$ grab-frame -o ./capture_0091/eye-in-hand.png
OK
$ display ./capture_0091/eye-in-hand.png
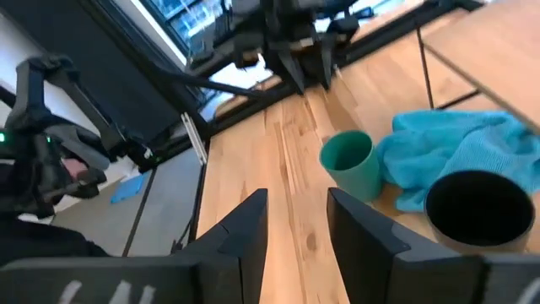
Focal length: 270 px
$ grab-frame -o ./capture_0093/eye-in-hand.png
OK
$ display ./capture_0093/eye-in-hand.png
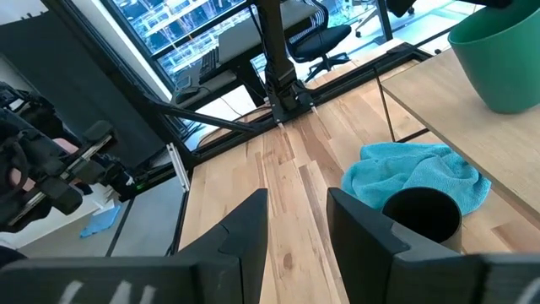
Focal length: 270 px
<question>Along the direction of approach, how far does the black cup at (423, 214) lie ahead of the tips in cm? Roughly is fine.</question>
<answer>Roughly 18 cm.</answer>
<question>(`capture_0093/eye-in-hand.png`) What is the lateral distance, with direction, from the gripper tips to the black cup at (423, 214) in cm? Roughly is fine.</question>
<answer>17 cm to the right.</answer>
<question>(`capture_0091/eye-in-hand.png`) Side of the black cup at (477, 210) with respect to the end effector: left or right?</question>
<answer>Right.</answer>
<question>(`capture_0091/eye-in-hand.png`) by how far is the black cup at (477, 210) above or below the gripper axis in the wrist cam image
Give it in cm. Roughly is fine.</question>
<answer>10 cm down.</answer>
